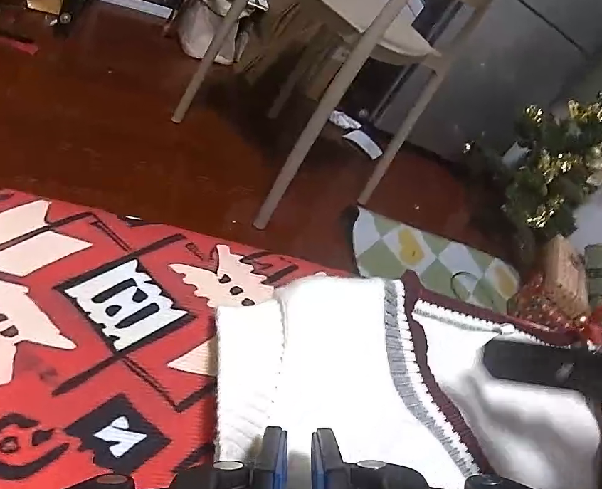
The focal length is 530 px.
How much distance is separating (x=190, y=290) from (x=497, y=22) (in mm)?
1492

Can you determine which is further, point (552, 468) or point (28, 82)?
point (28, 82)

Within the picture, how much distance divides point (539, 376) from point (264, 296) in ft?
0.380

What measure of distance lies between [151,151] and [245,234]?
278 mm

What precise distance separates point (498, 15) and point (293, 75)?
2.053 feet

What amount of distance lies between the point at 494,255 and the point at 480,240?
0.062m

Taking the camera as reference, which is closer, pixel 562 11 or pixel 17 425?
pixel 17 425

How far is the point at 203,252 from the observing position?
221 millimetres

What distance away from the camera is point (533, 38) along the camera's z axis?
142.5cm

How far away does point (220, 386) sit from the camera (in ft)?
0.571

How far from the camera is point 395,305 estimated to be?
239mm

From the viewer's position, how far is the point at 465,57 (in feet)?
4.816

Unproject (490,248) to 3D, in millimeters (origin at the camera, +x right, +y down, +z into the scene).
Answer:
(560, 0, 1502)

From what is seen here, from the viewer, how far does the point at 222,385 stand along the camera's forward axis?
0.574 ft

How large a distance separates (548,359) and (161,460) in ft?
0.465

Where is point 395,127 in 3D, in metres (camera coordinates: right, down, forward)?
(0.294, -0.370, 1.618)

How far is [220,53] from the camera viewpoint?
148.4cm

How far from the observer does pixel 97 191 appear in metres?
0.941

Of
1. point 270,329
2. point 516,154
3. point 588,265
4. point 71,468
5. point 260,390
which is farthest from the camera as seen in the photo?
point 516,154

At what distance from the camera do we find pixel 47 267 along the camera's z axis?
6.98 inches

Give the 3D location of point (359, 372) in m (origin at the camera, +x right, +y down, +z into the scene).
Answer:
(0.023, 0.050, 0.204)

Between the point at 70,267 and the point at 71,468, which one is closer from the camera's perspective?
the point at 71,468

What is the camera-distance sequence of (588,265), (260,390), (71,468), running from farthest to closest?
1. (588,265)
2. (260,390)
3. (71,468)
